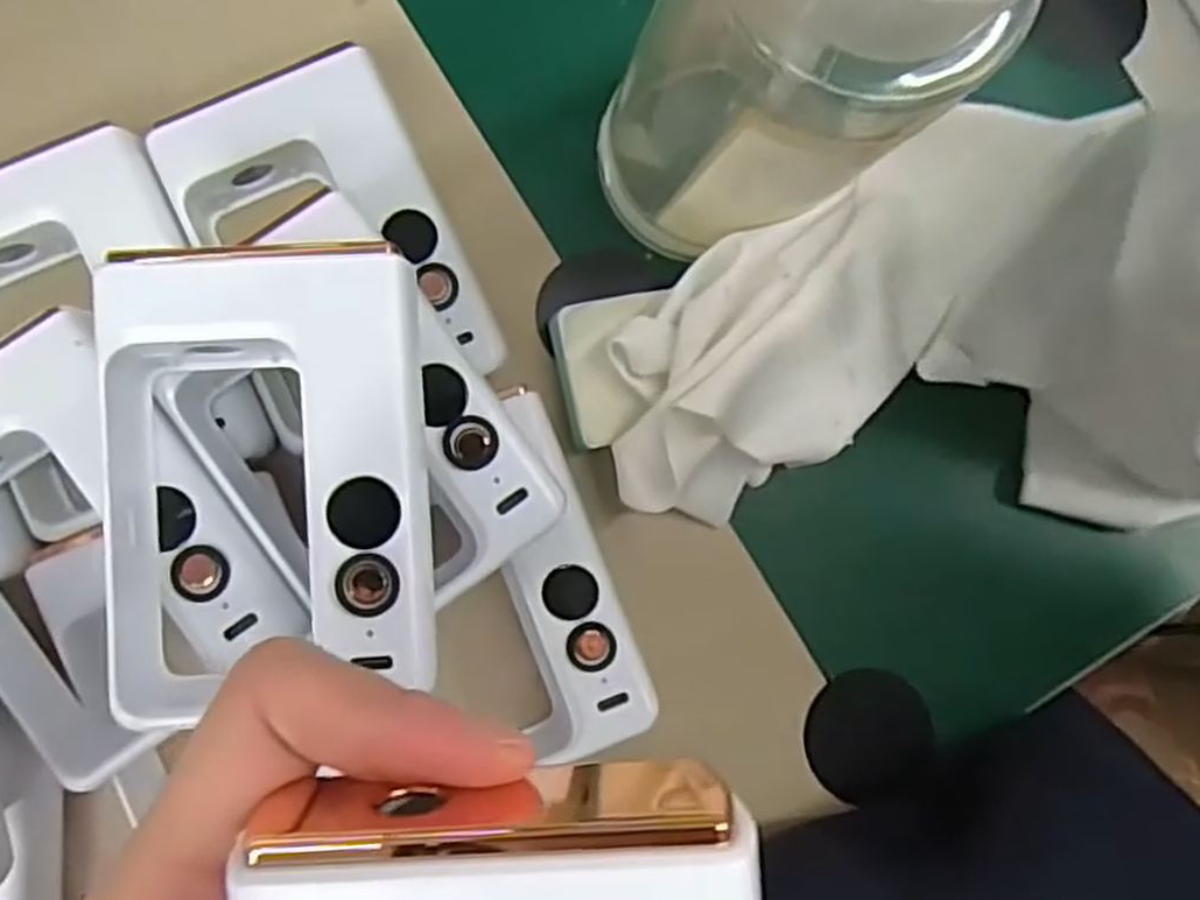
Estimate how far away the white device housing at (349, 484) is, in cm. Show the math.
Endpoints: (183, 253), (183, 728)
True size ~ 10.1 cm
Size in the image = 728 - 253 = 475 px
Focal length ~ 930 px
Depth = focal length * true size / size in the image = 930 * 10.1 / 475 = 19.8 cm
